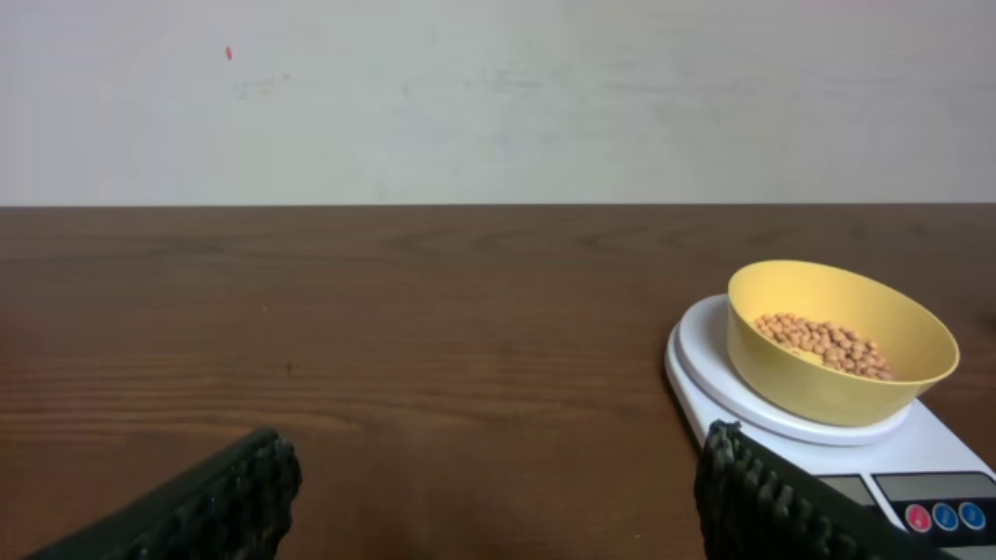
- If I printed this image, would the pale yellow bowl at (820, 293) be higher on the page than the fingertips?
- yes
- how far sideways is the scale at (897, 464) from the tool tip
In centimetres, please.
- right by 21.9 centimetres
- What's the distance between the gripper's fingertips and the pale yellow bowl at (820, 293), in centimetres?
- 32.8 centimetres
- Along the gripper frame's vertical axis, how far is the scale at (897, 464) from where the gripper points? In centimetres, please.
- down by 14.1 centimetres
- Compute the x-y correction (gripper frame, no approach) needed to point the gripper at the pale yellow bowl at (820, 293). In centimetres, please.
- right by 21.6 centimetres, down by 8.4 centimetres
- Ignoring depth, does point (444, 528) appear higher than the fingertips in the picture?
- no
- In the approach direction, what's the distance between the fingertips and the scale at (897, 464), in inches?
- 5.3 inches
